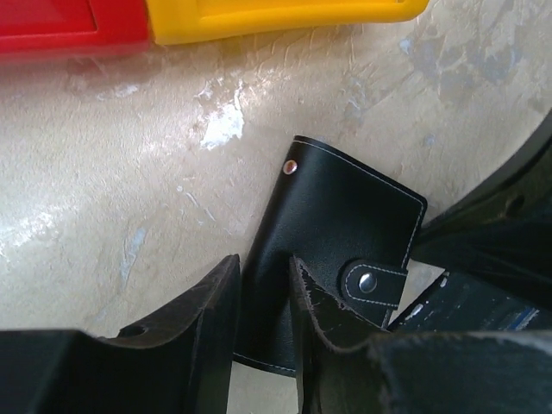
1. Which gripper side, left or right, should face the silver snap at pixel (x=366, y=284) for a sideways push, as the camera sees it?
Right
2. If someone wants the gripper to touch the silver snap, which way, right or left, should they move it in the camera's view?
Right
